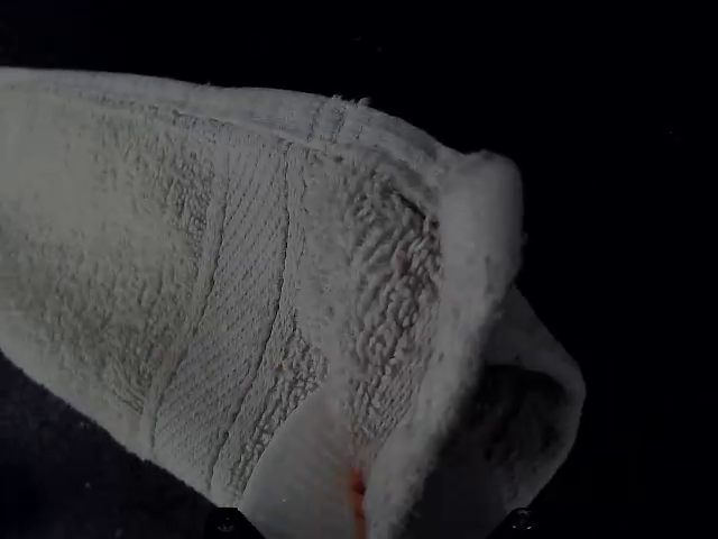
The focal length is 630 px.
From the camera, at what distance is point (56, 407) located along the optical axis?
204mm

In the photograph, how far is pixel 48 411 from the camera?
0.683 feet

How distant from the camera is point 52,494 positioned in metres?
0.213

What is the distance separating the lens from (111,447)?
7.37 inches

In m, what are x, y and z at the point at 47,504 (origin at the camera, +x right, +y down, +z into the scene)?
(-0.138, 0.097, 0.216)

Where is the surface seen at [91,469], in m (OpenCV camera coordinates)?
(-0.100, 0.069, 0.195)

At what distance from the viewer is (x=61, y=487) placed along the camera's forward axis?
209 millimetres

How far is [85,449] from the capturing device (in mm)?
196

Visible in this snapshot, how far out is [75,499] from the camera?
0.667ft

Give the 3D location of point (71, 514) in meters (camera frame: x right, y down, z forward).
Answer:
(-0.120, 0.095, 0.207)

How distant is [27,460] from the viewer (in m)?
0.222

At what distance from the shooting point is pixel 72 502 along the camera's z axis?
205 mm
